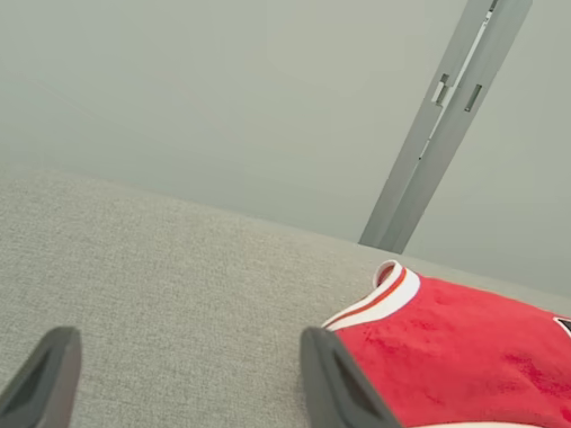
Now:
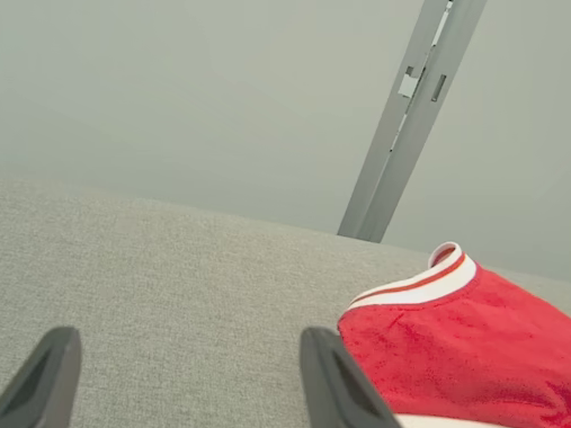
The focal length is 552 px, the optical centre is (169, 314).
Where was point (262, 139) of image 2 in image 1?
[289, 141]
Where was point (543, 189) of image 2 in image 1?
out of view
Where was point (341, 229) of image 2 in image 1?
[364, 238]
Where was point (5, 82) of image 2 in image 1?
[29, 70]
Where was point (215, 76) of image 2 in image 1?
[245, 74]
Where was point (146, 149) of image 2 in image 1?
[170, 145]
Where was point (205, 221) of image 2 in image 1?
[231, 225]
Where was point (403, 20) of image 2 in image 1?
[442, 27]
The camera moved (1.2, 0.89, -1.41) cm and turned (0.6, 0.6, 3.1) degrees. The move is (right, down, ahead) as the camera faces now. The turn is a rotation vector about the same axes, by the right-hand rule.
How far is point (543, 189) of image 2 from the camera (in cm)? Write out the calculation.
Same point in image 1: out of view, so can't triangulate
Depth ≈ 80.7 cm
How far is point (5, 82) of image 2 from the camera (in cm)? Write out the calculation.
Same point in image 1: (29, 70)
Lens distortion: small
Without the rotation = (29, 70) rotated by (-0.6, -0.6, -3.1) degrees = (11, 84)
Disparity in x = 11 - 5 = 6 px, too small to triangulate
Depth ≈ 73.4 cm
